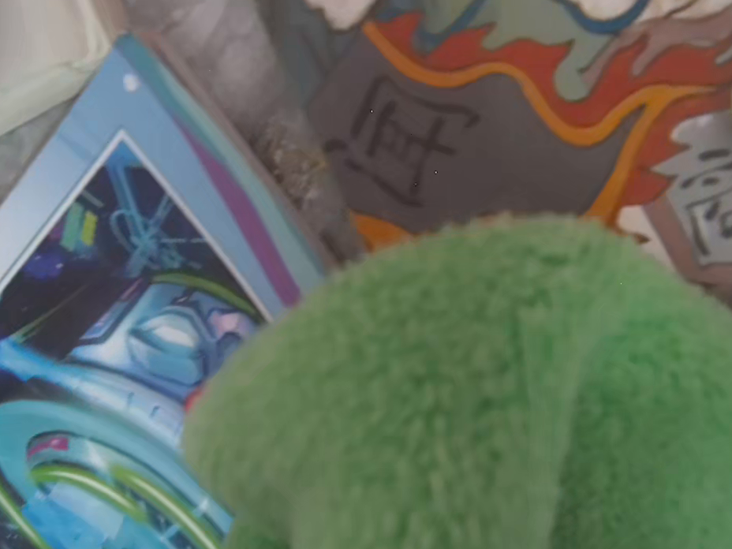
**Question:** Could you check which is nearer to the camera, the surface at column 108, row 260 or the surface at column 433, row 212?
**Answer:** the surface at column 433, row 212

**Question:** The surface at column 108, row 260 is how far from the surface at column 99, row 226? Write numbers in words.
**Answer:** one centimetre

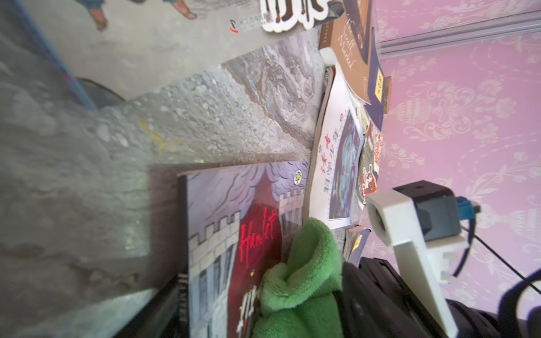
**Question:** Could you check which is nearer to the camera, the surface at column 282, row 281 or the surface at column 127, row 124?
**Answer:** the surface at column 127, row 124

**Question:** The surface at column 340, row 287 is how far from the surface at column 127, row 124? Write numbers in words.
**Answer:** eleven centimetres

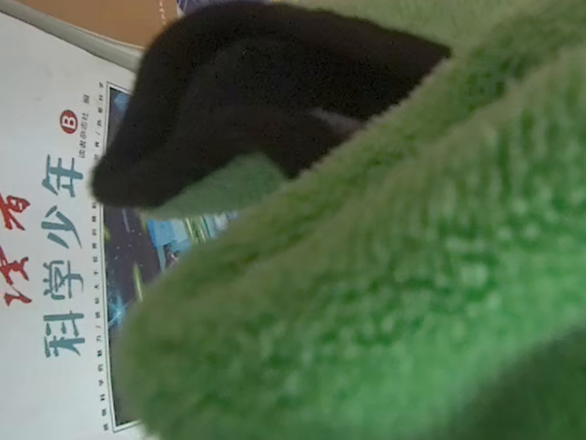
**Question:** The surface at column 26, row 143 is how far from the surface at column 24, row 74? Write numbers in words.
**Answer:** three centimetres

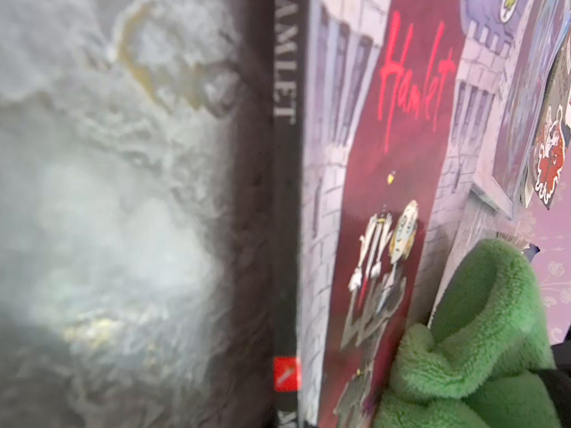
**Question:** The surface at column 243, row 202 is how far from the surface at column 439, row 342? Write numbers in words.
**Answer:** thirteen centimetres

